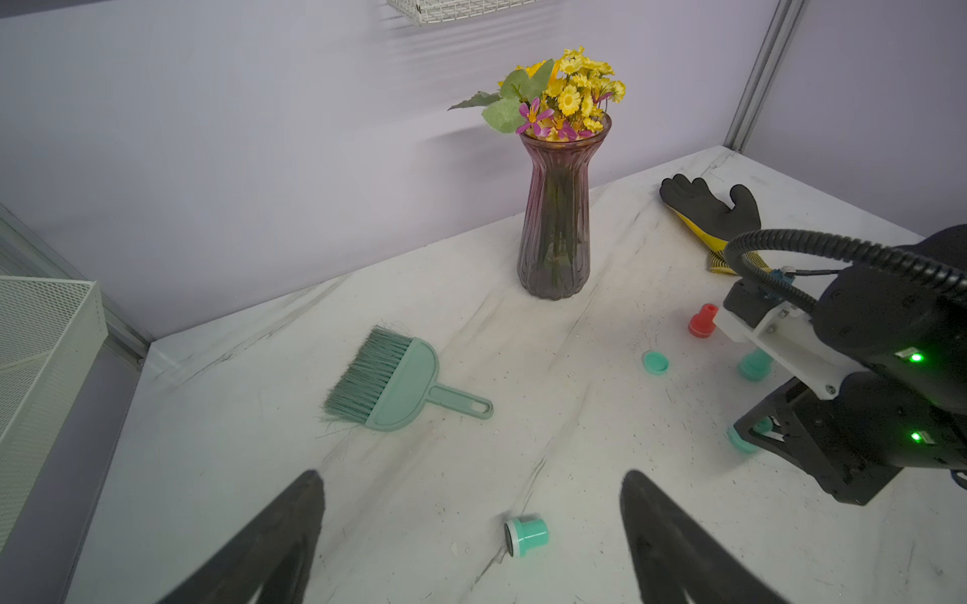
In the camera view, does sliding the brush at 387,379 toward the vase at 557,209 mean moving it left or right?
[A] left [B] right
[B]
Which sits closer to the frame's left border: the vase at 557,209 or the brush at 387,379?
[A] the vase [B] the brush
[B]
Scanning upward from the bottom edge of the image, which of the brush at 387,379 or the vase at 557,209 do you hit last?
[A] the vase [B] the brush
[A]
If rows were numbered upward starting from the bottom edge, which of the brush at 387,379 or the vase at 557,209 would be in a higher-numbered row?
[A] the vase [B] the brush
[A]
